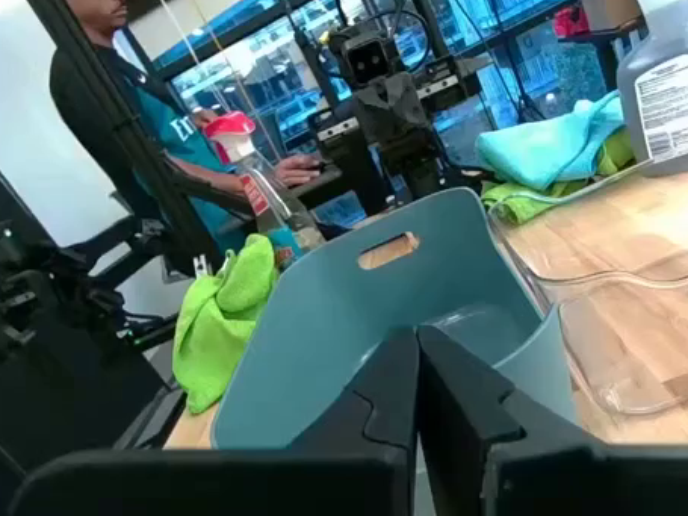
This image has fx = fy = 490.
How far away from the viewer does the spot at pixel x=564, y=276 sit? Use metres. Round it. Number only.

0.45

i need the depth for the spot at pixel x=375, y=179
Use metres. Round it. Number only.

1.20

From where this photo was taken, how far away is the spot at pixel x=581, y=177? Use metres. Round it. Number only.

0.58

Need the farther of the spot at pixel x=405, y=323 and the spot at pixel x=560, y=108 from the camera.

spot at pixel x=560, y=108

Work out how far the spot at pixel x=436, y=324 is from the camera's viewpoint. Use metres. Round it. Number only.

0.47

Looking at this photo, what's the depth of the spot at pixel x=635, y=130? Use metres. Round it. Number only.

0.53

